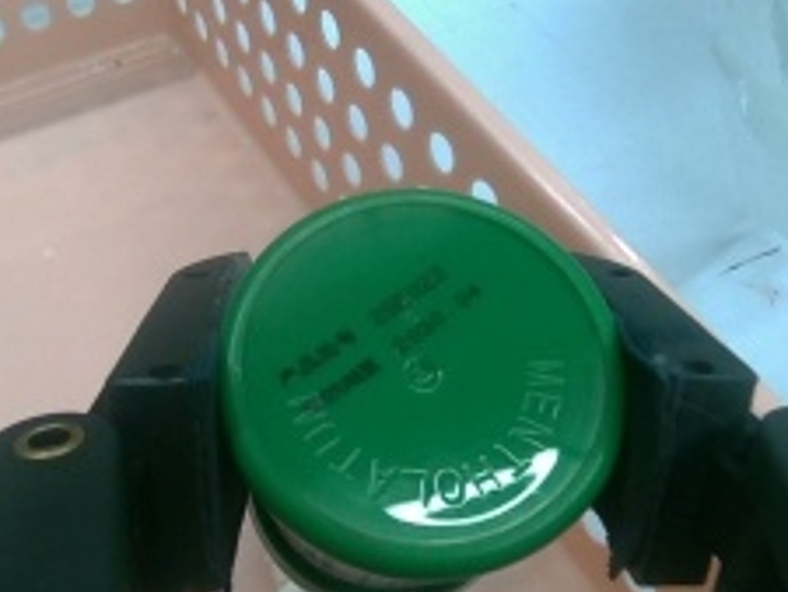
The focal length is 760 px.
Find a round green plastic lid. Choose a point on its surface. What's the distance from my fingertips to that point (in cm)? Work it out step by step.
Where the fingertips would meet: at (395, 332), depth ≈ 10.8 cm
Round green plastic lid: at (425, 376), depth ≈ 6.9 cm
Ahead = object depth − fingertip depth = 6.9 − 10.8 = -3.9 cm
Right of the fingertips ≈ 0.1 cm
Down from the fingertips ≈ 0.6 cm
Total distance = √(ahead² + right² + down²) = √((-3.9)² + 0.1² + 0.6²) = 3.9 cm
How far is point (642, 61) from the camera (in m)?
0.277
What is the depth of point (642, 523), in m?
0.068
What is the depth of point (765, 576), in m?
0.059
